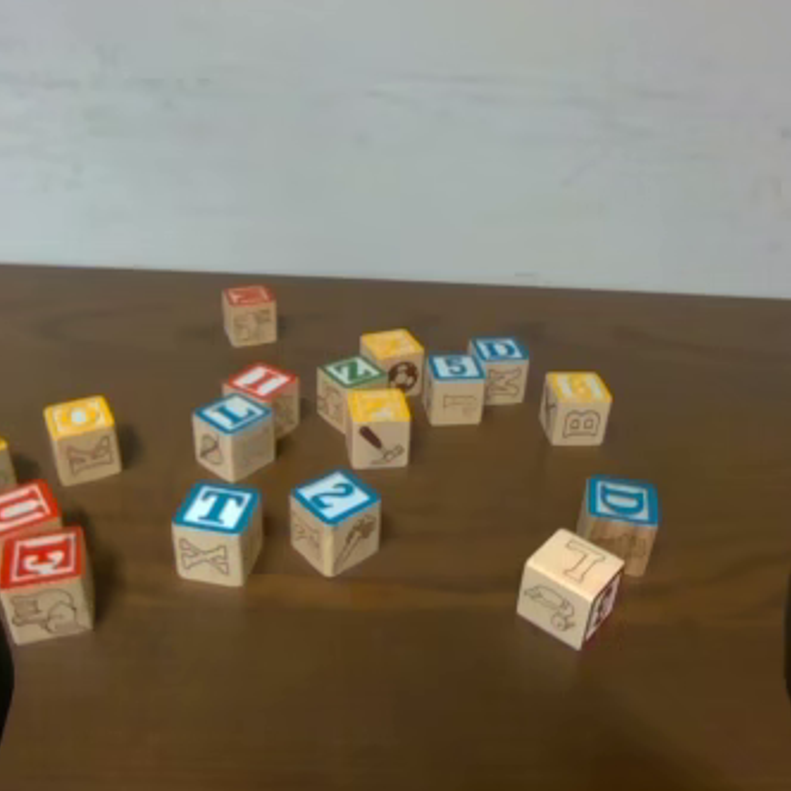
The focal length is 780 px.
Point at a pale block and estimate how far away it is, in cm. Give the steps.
Position in the image: (572, 572)
Endpoints: (544, 627), (593, 546)
Apparent size = √((593 - 544)² + (627 - 546)²) = 95 px
Actual size ≈ 3.9 cm
Distance from the camera = focal length × actual size / apparent size = 780 × 3.9 / 95 = 32.0 cm
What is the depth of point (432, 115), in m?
0.564
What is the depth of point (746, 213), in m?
0.603
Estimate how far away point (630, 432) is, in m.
0.452
